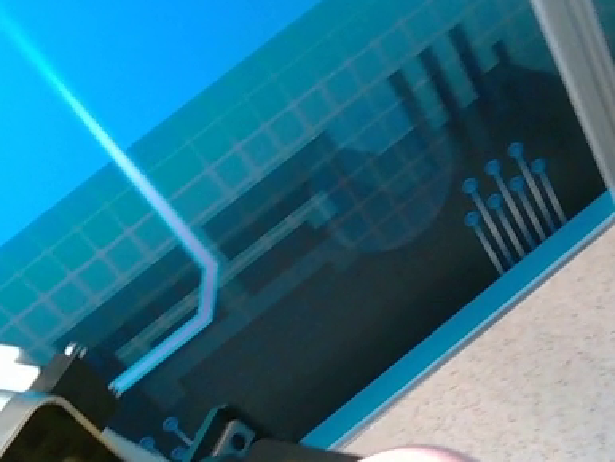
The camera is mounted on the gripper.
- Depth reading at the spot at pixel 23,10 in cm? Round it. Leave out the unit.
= 59
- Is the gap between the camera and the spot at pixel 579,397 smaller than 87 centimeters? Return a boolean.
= True
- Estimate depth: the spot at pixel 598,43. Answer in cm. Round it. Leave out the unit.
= 75
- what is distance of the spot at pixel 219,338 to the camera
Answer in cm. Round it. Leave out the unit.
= 72
